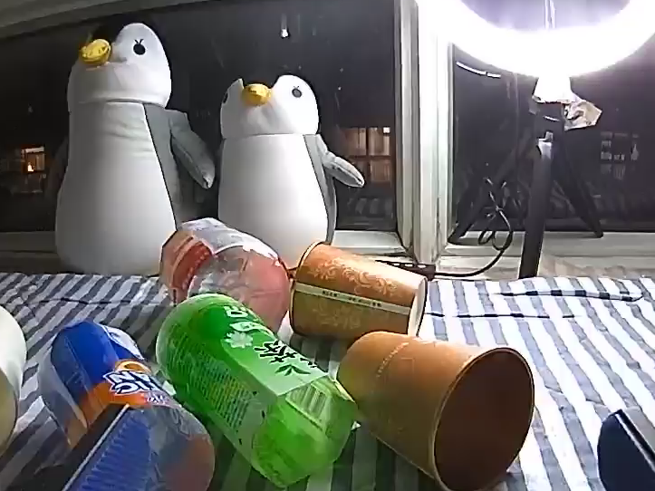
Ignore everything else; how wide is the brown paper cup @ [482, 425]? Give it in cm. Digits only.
5.8

